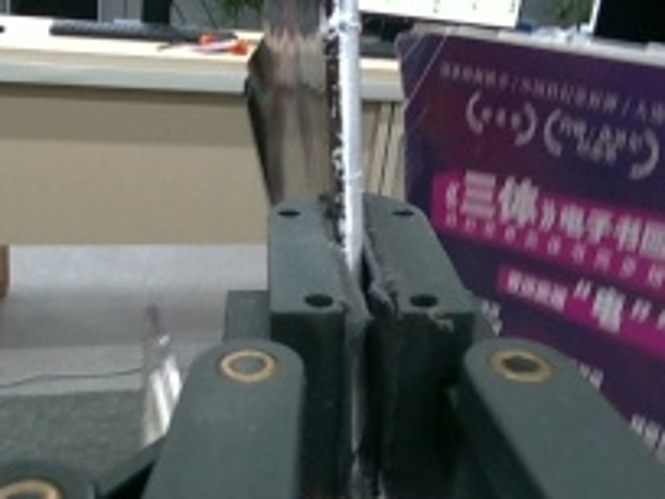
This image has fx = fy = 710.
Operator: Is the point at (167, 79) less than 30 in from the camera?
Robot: no
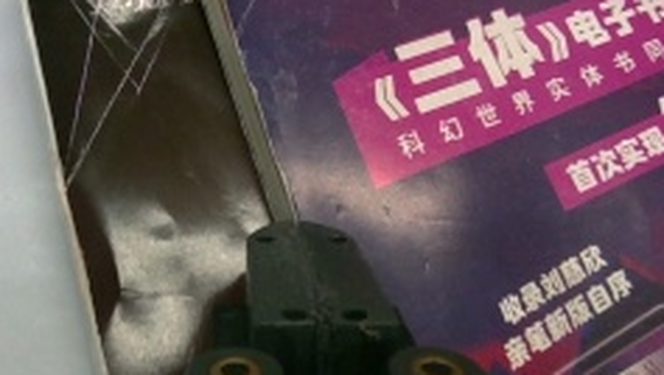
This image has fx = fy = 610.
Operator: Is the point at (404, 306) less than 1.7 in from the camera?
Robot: no
